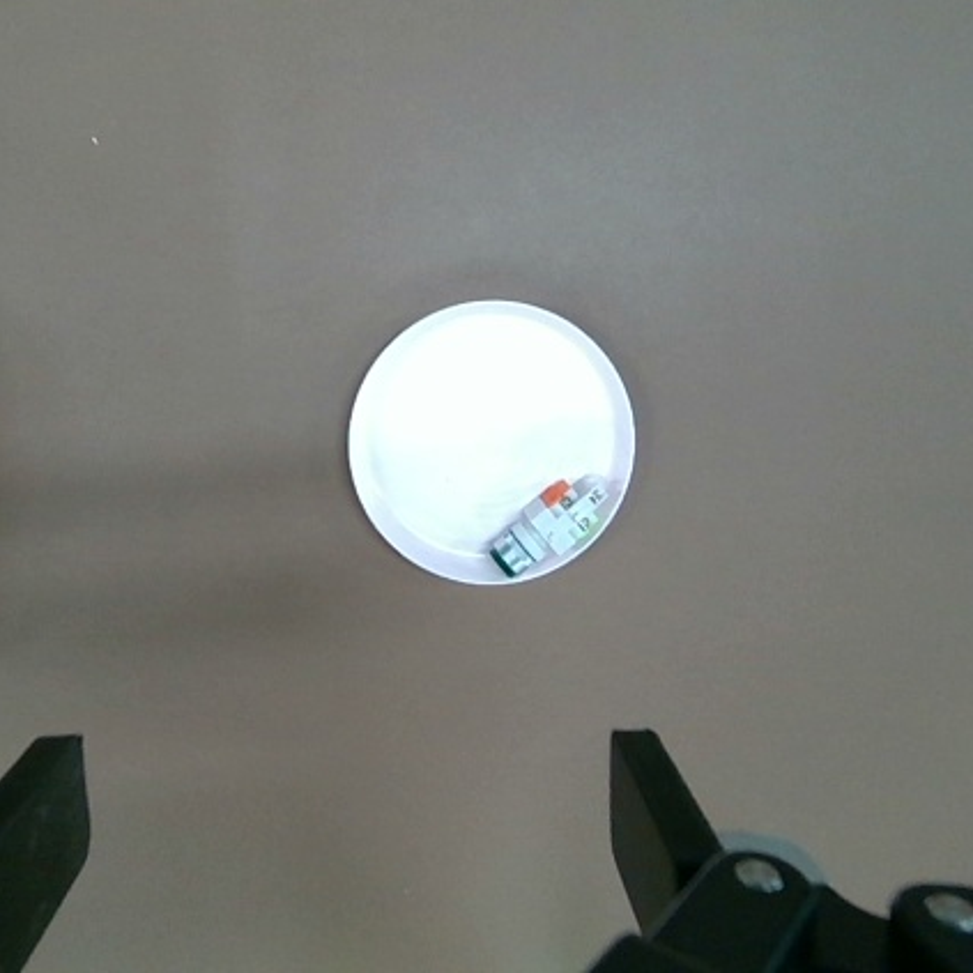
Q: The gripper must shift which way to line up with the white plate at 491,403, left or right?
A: right
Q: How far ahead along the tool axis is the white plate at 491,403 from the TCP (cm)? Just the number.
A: 43
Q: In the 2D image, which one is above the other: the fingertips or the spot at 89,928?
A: the fingertips
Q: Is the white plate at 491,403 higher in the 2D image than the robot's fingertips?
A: yes
